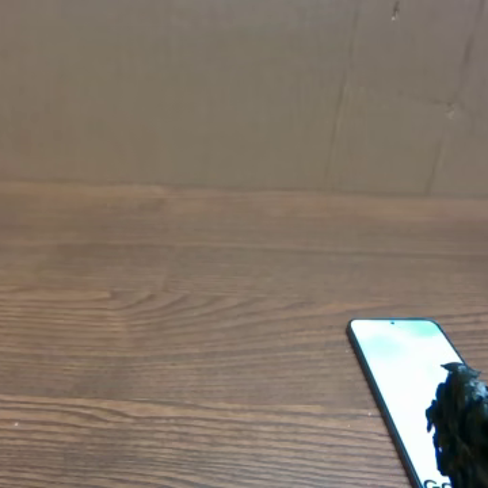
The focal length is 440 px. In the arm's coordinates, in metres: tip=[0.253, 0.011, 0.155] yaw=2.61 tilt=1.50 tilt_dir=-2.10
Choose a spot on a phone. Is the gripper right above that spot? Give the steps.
Phone: at (403, 346)
Spot straight below the gripper: below the image
Gap right in the image ≈ 0.169 m
Gap up in the image ≈ 0.191 m
Image right, in the arm's axes = (cos(yaw), sin(yaw)) = (cos(2.61), sin(2.61)) = (-0.862, 0.507)
Image up, in the arm's axes = (-sin(yaw), cos(yaw)) = (-0.507, -0.862)
Move = gap right × image right + gap up × image up = 0.169 × (-0.862, 0.507) + 0.191 × (-0.507, -0.862) = (-0.243, -0.079) m
New position = tip + move = (0.253, 0.011) + (-0.243, -0.079) = (0.010, -0.068) m
Distance to move = √((-0.243)² + (-0.079)²) = 0.256 m
Lined up (within 0.02 m)? 0.256 ≥ 0.02, so no
